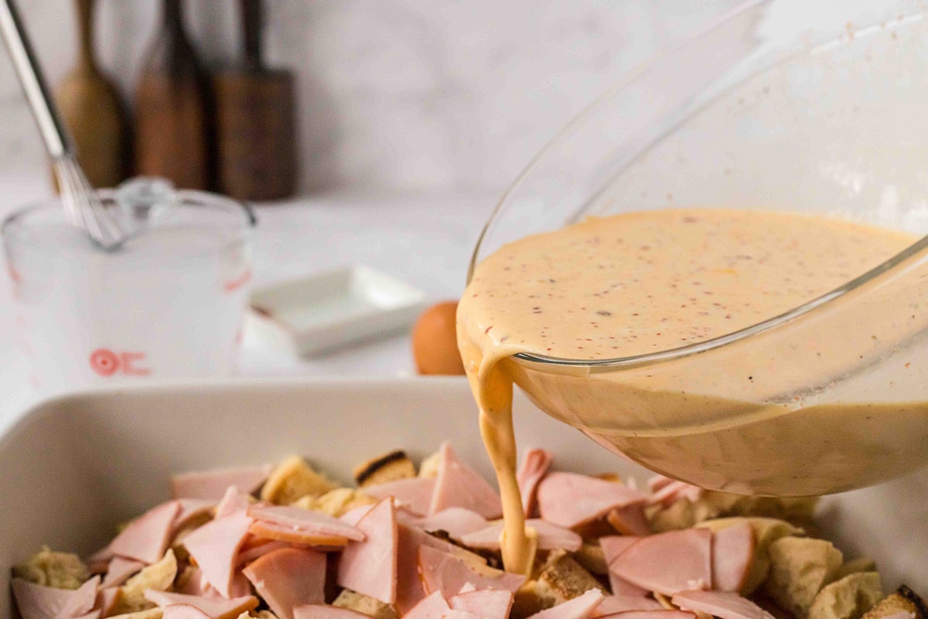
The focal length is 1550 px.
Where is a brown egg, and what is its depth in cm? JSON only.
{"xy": [437, 340], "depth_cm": 82.0}
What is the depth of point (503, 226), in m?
0.654
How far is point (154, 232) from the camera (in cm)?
89.7
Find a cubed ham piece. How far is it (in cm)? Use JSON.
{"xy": [540, 528], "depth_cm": 66.2}
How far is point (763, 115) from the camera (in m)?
0.703
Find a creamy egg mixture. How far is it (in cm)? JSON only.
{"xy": [646, 312], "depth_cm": 58.2}
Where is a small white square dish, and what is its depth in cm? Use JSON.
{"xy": [334, 308], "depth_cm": 100.2}
